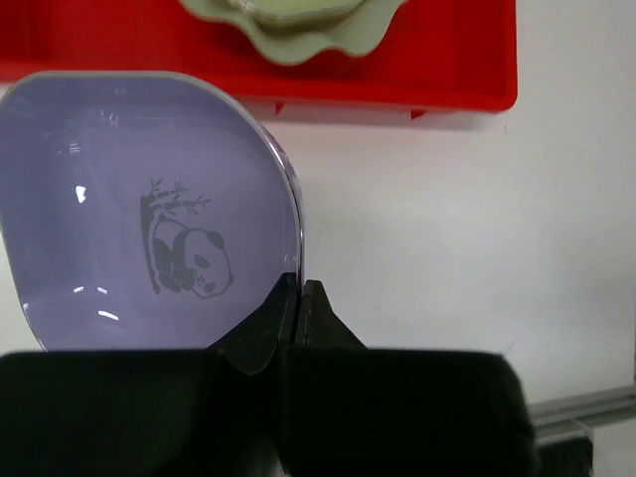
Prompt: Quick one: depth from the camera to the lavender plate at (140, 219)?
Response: The camera sees the lavender plate at (140, 219) at a depth of 18.9cm.

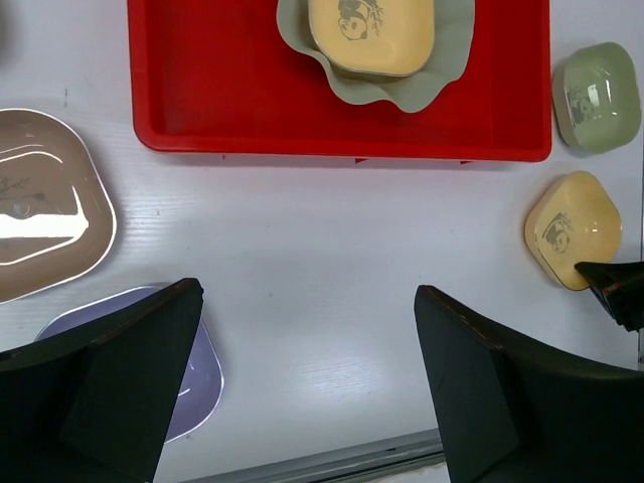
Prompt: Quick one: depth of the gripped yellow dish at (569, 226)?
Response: The camera sees the gripped yellow dish at (569, 226) at a depth of 56.5cm.

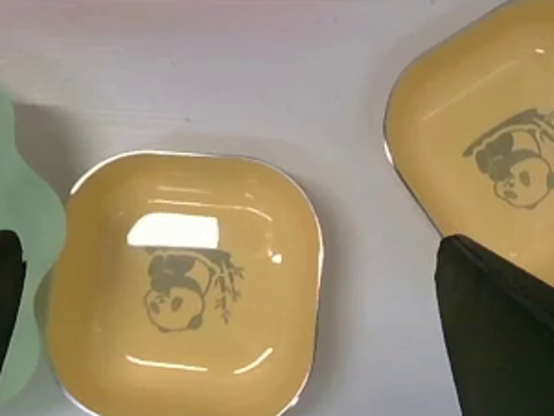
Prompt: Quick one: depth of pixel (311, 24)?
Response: The camera sees pixel (311, 24) at a depth of 42.6cm.

